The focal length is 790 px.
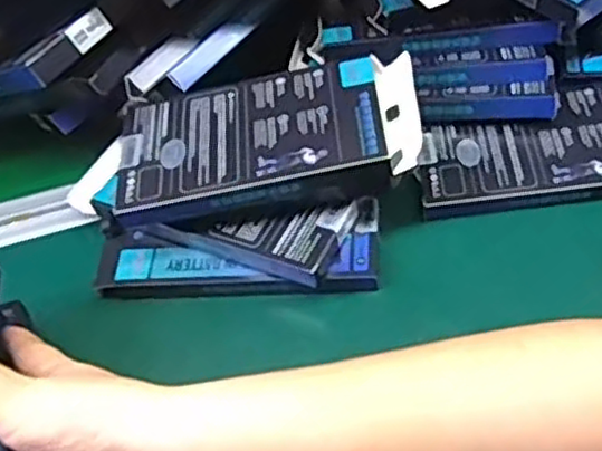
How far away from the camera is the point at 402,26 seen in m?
0.546

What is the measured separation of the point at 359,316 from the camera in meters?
0.504

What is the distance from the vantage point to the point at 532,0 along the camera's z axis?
52.0cm

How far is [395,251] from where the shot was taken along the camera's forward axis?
507 millimetres

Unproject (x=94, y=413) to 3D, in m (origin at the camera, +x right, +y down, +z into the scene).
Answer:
(-0.086, 0.080, 0.340)

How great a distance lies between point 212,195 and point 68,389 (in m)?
0.159

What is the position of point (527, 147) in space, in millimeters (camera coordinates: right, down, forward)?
(155, -53, 524)

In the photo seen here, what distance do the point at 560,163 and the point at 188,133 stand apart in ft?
0.796

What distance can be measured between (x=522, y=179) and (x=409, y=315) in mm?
117

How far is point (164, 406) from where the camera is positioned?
341 millimetres

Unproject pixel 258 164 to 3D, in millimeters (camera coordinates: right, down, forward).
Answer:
(-24, -36, 472)

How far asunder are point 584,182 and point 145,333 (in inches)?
11.73

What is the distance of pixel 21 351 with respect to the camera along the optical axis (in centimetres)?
41.9

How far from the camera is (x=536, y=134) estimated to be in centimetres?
53.0

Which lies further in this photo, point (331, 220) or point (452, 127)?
point (452, 127)

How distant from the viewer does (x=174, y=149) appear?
498 millimetres

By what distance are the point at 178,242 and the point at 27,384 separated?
0.184 m

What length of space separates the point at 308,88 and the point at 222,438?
248 mm

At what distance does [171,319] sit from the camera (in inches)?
20.02
